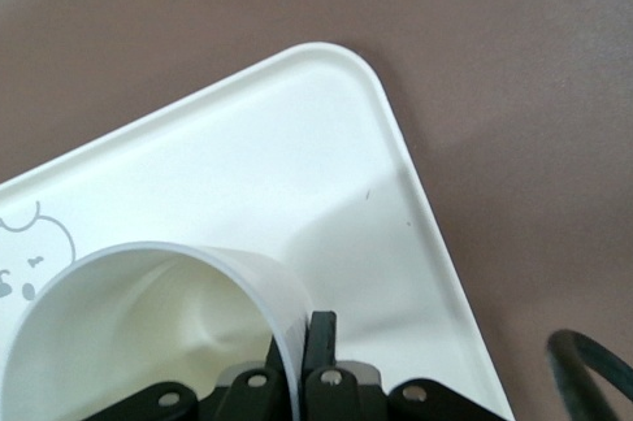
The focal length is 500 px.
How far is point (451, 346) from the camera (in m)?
0.225
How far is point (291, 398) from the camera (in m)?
0.126
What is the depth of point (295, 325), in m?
0.149
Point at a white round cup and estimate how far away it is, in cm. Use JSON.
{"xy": [141, 315], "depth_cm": 18.0}
